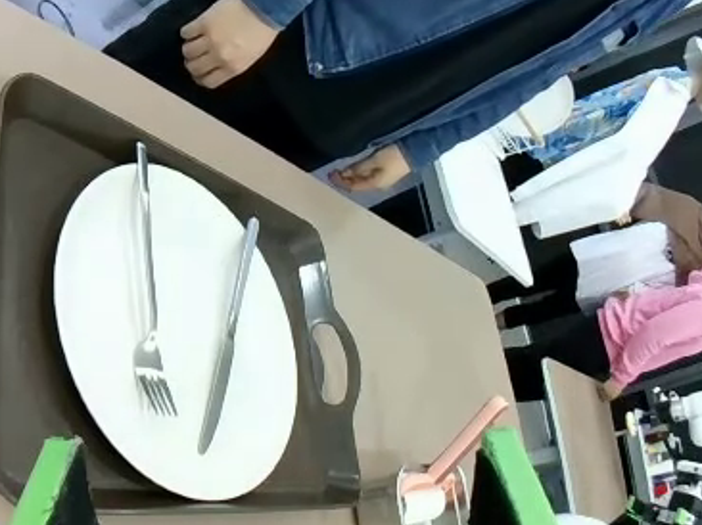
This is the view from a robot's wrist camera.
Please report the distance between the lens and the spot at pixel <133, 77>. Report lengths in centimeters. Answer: 56.2cm
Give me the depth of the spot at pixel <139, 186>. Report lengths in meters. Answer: 0.492m
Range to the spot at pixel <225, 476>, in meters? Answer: 0.475m
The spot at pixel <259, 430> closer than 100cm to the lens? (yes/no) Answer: Yes
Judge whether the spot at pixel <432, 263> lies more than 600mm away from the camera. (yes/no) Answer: Yes
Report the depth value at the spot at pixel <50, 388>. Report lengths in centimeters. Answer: 38.8cm
